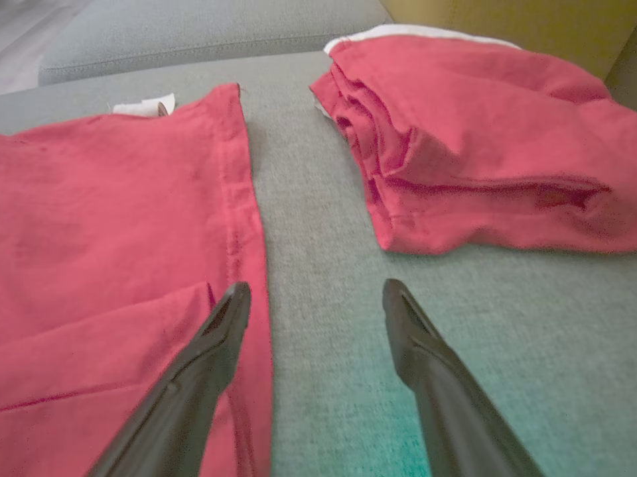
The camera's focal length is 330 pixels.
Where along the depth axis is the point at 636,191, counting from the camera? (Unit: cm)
13.3 centimetres
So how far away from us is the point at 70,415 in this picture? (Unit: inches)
3.7 inches
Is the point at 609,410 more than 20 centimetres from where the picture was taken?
no
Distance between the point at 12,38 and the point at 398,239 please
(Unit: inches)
98.6 inches
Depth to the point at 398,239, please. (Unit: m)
0.138 metres
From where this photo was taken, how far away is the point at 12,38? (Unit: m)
1.688 metres
